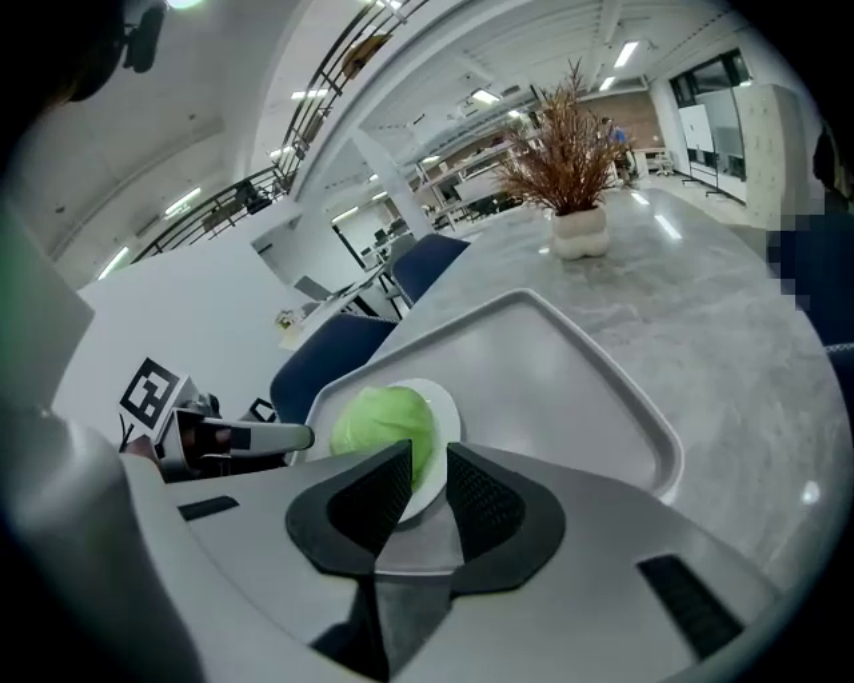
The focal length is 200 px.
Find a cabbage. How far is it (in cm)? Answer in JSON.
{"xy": [383, 416], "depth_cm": 14.9}
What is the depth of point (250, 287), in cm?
201.4
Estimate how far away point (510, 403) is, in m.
0.171
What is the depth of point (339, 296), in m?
1.233
